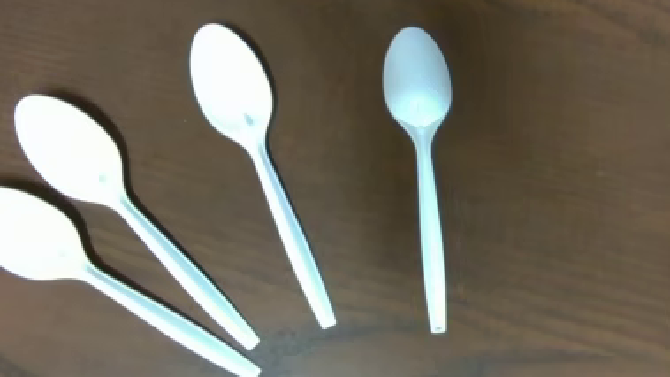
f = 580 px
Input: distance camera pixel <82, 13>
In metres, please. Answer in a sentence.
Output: Pixel <82, 13> is at a depth of 0.337 metres.
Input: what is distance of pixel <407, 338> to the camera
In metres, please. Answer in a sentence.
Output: The distance from the camera to pixel <407, 338> is 0.298 metres.
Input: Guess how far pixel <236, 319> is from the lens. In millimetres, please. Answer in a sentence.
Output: The z-distance from the camera to pixel <236, 319> is 304 millimetres.
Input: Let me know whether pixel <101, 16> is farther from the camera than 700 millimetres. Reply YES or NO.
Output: NO
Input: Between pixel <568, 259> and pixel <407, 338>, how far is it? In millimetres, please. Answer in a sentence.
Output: The distance separating pixel <407, 338> and pixel <568, 259> is roughly 98 millimetres.
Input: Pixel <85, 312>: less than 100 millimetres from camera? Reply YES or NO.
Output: NO
